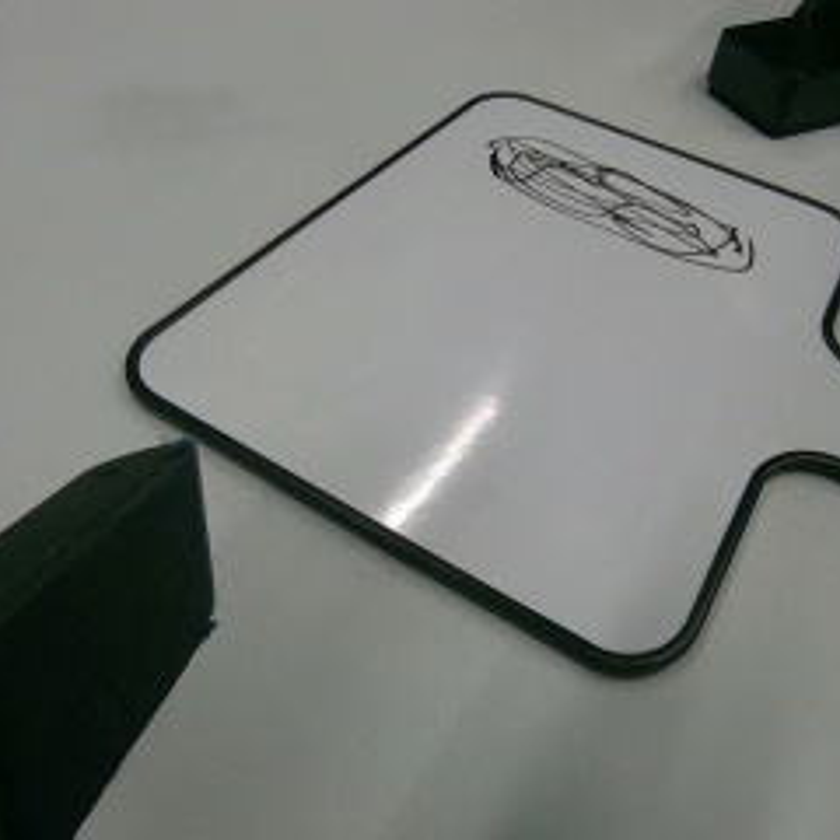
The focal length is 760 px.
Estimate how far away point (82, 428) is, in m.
0.19
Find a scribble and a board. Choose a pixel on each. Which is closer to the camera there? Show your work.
Scribble: pixel (621, 197), depth ≈ 27.2 cm
Board: pixel (498, 400), depth ≈ 20.3 cm
Compare the depths: 20.3 < 27.2
Answer: board
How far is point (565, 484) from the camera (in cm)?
18.7
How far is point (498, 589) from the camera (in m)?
0.17
